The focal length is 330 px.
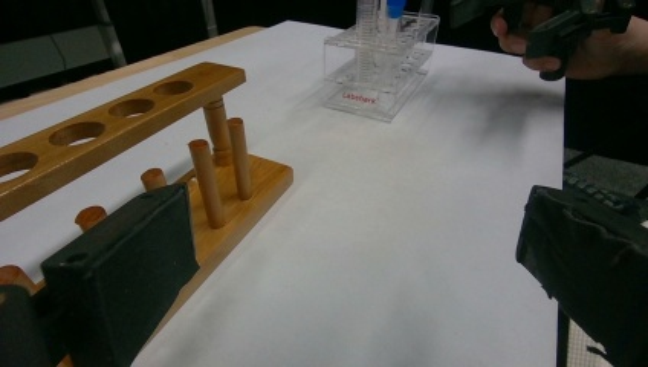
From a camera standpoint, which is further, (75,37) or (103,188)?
(75,37)

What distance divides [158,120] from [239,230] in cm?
8.0

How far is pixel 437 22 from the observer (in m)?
0.404

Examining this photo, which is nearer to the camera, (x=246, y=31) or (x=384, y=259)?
(x=384, y=259)

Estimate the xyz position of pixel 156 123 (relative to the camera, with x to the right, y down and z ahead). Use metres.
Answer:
(-0.086, -0.031, 0.169)

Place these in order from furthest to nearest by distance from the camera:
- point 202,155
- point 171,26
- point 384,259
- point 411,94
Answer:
point 171,26 > point 411,94 > point 384,259 > point 202,155

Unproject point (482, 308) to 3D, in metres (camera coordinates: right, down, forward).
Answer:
(0.086, 0.067, 0.179)

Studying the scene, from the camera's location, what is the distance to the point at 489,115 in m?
0.359

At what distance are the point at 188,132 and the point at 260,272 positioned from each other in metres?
0.189

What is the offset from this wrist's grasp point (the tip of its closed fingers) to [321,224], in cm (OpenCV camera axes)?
(-1.1, 2.0, 11.4)

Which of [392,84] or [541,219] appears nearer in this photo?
[541,219]

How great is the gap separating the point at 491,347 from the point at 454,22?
304 mm

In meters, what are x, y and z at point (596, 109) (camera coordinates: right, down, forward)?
(0.882, -0.242, 1.065)

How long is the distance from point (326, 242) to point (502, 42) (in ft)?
0.982

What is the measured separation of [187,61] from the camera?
0.479 meters

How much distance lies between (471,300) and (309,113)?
24.4 cm

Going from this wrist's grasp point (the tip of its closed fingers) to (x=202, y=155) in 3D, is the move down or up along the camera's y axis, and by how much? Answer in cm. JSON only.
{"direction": "up", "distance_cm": 2.2}

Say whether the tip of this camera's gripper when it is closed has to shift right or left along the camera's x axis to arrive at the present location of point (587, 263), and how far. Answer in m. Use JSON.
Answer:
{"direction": "right", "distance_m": 0.043}

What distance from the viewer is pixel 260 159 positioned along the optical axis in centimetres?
26.0

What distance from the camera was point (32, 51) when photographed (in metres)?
1.393

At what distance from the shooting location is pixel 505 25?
339mm

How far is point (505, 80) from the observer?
17.23 inches

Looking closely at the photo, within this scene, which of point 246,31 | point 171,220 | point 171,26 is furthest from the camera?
point 171,26

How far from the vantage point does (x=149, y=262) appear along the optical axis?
0.216ft

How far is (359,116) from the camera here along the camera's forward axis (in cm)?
35.3

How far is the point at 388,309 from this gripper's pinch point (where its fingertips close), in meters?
0.092

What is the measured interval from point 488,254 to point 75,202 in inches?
11.40
